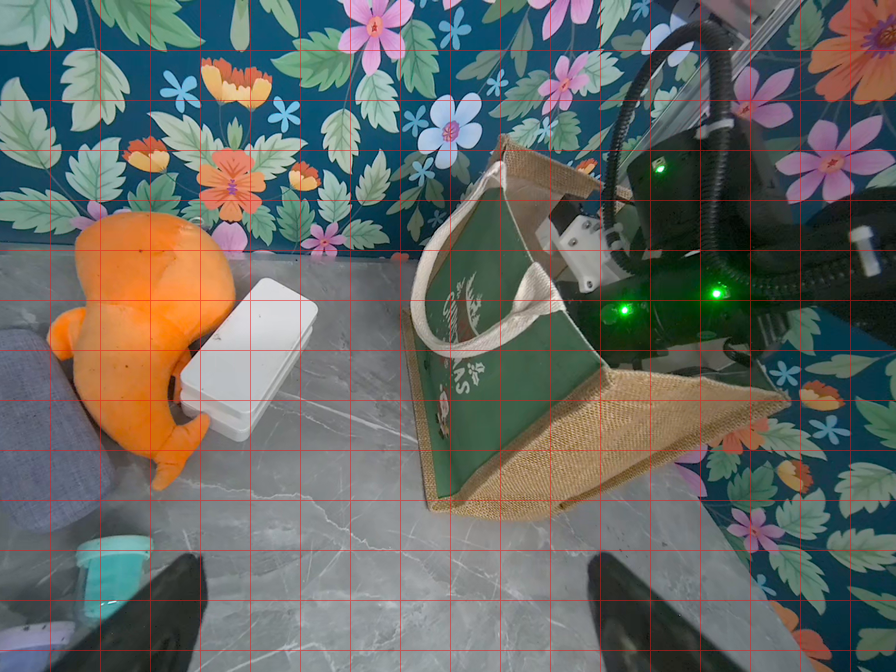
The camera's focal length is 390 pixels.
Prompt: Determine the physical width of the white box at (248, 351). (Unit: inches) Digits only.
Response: 2.8

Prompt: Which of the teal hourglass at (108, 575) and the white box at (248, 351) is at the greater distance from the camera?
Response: white box

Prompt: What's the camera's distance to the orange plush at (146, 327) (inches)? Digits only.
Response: 12.3

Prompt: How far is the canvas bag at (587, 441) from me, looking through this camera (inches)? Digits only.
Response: 11.7

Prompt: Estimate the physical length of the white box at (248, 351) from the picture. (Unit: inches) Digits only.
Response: 5.4

